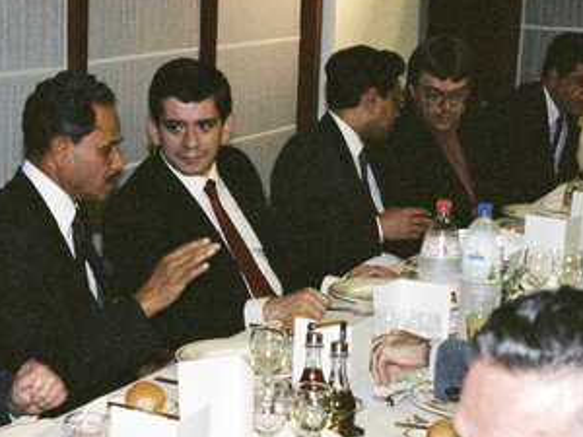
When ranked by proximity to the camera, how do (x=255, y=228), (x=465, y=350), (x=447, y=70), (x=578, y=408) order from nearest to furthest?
(x=578, y=408) < (x=465, y=350) < (x=255, y=228) < (x=447, y=70)

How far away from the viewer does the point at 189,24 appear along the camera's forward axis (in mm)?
6476

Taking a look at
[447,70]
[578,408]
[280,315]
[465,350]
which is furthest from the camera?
[447,70]

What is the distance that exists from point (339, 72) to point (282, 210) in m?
0.55

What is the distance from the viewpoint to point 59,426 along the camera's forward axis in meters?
2.89

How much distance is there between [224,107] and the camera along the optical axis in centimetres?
439

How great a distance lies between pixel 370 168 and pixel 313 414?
2.97 meters

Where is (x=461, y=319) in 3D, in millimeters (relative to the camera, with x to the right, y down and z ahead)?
(435, 260, 3935)

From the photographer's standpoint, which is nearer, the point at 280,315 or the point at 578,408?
the point at 578,408

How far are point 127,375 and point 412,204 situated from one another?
210 cm

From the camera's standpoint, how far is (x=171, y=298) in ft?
12.4

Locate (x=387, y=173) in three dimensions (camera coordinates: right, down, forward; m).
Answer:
(0.36, -0.17, 5.84)

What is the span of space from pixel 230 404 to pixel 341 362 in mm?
296

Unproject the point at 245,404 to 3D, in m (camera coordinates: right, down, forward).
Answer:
(-0.09, 0.35, 2.83)

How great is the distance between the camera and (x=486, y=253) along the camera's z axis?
4093mm

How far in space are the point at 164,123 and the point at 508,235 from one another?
52.2 inches

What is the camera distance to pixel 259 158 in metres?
7.27

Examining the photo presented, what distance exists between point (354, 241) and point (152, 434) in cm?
268

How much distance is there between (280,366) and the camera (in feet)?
10.00

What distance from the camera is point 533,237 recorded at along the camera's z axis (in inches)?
193

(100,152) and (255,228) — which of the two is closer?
(100,152)

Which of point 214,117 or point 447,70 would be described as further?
point 447,70

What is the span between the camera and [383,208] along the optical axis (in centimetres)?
580
